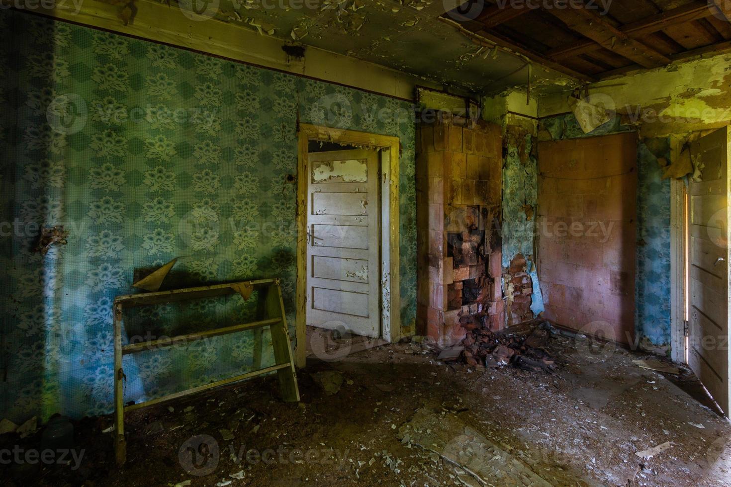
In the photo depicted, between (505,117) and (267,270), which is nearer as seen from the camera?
(267,270)

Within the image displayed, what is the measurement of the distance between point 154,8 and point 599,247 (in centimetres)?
422

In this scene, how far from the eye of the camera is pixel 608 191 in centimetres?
348

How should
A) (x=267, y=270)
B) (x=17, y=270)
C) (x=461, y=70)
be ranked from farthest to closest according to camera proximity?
1. (x=461, y=70)
2. (x=267, y=270)
3. (x=17, y=270)

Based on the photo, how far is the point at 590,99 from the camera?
11.8ft

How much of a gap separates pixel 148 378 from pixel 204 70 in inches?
81.8

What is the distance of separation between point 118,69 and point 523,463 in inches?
126

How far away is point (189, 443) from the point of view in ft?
6.48

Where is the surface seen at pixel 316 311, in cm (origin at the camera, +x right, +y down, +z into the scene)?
(-54, 75, 386)

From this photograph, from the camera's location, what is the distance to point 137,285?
2.10m

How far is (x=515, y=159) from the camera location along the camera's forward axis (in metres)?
3.96

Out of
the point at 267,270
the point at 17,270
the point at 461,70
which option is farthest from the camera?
the point at 461,70

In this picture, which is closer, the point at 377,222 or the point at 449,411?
the point at 449,411

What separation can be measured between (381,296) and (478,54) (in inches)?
90.9

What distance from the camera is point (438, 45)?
2791 mm

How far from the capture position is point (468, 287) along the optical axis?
3.59m

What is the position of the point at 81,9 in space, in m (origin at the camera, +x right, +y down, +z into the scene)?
(-1.62, -1.34, 2.01)

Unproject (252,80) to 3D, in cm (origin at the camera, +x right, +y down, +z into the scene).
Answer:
(-82, -119, 256)

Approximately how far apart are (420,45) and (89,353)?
3131 millimetres

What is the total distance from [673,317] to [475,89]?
2.86 meters

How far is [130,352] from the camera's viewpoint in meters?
2.10

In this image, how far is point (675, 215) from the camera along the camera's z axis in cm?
303
